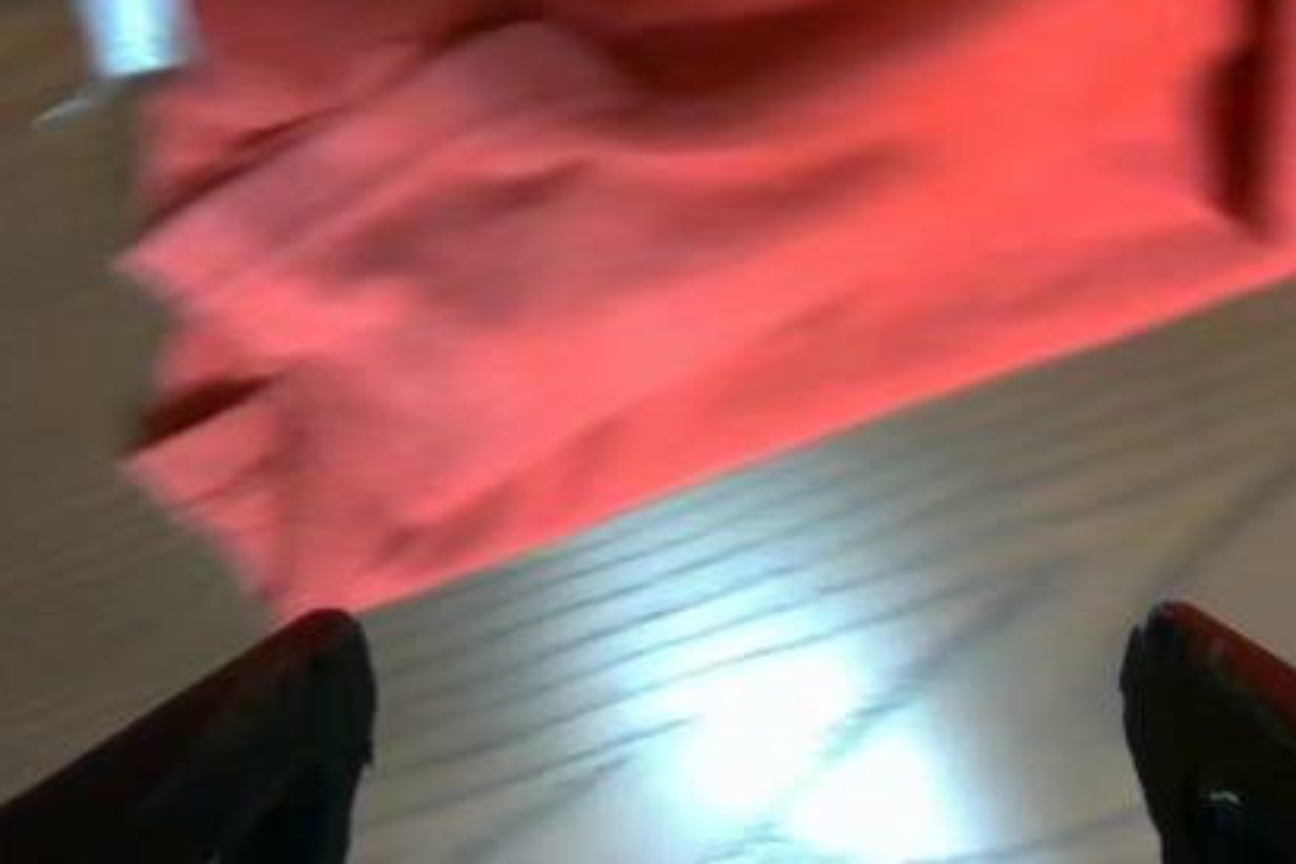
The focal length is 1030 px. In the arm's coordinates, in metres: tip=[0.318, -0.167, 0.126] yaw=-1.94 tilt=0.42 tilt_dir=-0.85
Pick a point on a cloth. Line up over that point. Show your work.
Cloth: at (802, 64)
Where the gripper would land: (631, 415)
Offset right in the image: about 0.033 m
Offset up in the image: about 0.071 m
Image right, in the arm's axes = (cos(yaw), sin(yaw)) = (cos(-1.94), sin(-1.94)) = (-0.361, -0.933)
Image up, in the arm's axes = (-sin(yaw), cos(yaw)) = (0.933, -0.361)
Move = offset right * image right + offset up * image up = 0.033 * (-0.361, -0.933) + 0.071 * (0.933, -0.361) = (0.054, -0.056) m
Target = tip + move = (0.318, -0.167) + (0.054, -0.056) = (0.372, -0.223) m
Distance to move = sqrt(0.054^2 + (-0.056)^2) = 0.078 m
Lined up before the move (within 0.02 m)? 0.078 >= 0.02, so no
